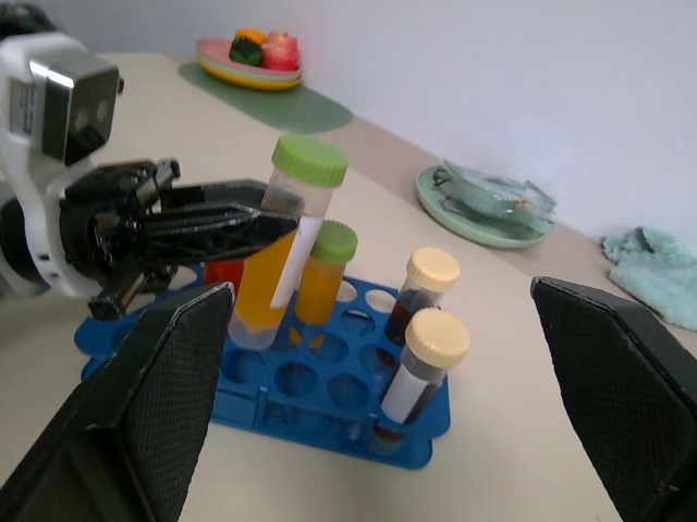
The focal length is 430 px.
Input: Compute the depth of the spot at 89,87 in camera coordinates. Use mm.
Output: 164 mm
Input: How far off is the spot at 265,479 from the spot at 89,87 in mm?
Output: 230 mm
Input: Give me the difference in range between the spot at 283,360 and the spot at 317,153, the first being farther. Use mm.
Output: 87 mm
